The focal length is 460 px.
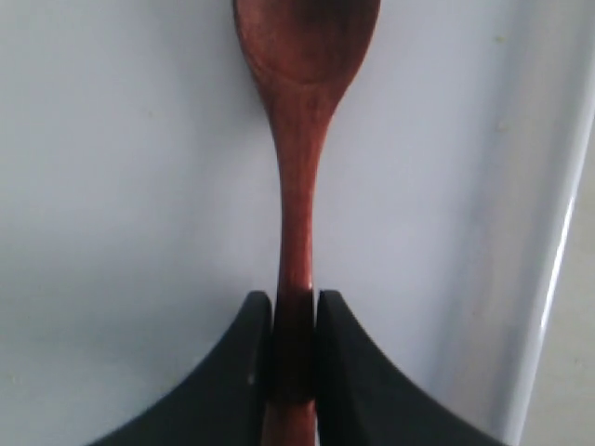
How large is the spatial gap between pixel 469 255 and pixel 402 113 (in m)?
0.049

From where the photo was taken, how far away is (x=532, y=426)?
0.469ft

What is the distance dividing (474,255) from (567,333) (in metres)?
0.038

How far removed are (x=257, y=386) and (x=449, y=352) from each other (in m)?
0.084

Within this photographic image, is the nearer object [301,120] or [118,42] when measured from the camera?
[301,120]

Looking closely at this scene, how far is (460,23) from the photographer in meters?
0.150

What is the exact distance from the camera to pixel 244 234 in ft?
0.461

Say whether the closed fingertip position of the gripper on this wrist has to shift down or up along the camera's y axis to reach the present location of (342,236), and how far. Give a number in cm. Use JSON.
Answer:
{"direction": "up", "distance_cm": 2.1}

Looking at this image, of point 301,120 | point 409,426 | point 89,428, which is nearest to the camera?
point 409,426

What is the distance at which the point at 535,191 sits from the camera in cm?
14.5

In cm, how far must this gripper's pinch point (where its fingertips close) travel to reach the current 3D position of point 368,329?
3.2

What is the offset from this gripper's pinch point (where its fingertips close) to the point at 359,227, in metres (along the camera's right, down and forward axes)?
(0.021, -0.024, 0.023)

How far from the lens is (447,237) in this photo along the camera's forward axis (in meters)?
0.145

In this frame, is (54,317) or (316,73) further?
(54,317)

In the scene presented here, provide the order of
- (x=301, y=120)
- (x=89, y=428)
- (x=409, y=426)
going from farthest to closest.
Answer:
1. (x=89, y=428)
2. (x=301, y=120)
3. (x=409, y=426)

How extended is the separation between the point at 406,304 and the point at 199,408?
0.089 m

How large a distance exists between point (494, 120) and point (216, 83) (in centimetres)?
8.9

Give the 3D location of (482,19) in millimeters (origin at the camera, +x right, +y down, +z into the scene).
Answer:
(61, -59, 150)

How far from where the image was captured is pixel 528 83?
0.490 ft

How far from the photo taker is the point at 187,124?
142 mm

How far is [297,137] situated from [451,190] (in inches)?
2.47

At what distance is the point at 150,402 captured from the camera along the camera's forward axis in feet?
0.444

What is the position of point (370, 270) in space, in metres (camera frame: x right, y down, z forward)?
(0.023, 0.021, 0.142)

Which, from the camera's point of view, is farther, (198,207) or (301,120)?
(198,207)

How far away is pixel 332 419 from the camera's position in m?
0.085

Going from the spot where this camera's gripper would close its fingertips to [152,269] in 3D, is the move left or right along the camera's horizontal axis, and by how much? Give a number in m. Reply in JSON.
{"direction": "left", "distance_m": 0.042}

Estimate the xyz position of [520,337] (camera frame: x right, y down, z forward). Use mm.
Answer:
(69, 41, 142)
